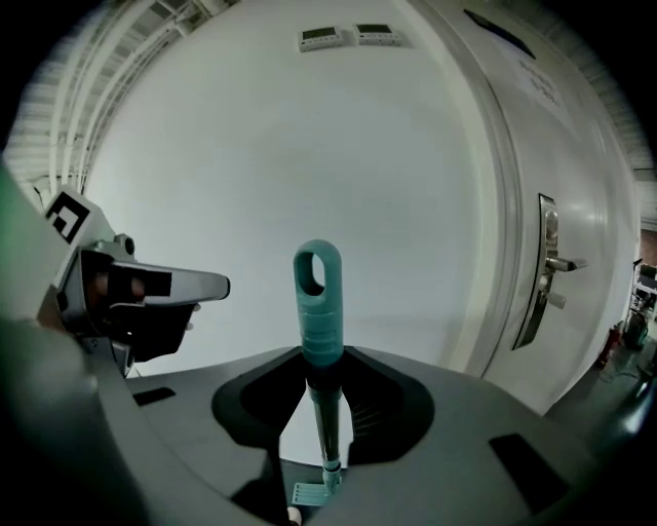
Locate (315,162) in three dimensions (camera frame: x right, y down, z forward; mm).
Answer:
(-18, -152, 206)

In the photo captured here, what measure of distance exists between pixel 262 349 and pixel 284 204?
0.909ft

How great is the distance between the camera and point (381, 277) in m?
0.226

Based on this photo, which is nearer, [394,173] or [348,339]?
[394,173]

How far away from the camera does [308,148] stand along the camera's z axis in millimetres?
202

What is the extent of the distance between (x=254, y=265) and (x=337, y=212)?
0.163 metres

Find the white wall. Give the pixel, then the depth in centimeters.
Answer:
(309,155), 20.5 centimeters

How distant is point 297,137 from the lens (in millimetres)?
200

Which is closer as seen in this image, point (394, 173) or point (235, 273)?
point (394, 173)

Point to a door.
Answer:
(549,272)

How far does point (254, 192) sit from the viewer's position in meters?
0.227

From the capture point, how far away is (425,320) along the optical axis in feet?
0.742

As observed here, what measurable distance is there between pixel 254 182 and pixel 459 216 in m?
0.330

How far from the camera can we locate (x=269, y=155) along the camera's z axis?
212 mm

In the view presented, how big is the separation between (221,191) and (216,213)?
40 mm

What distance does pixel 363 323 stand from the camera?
241mm

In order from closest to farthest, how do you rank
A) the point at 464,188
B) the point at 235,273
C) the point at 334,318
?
1. the point at 334,318
2. the point at 464,188
3. the point at 235,273

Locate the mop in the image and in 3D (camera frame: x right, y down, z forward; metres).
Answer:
(316, 309), at (-0.006, 0.025, 0.085)

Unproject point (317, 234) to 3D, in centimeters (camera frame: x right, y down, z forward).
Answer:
(-1.5, -4.5, 22.7)

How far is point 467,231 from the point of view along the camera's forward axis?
0.191 meters
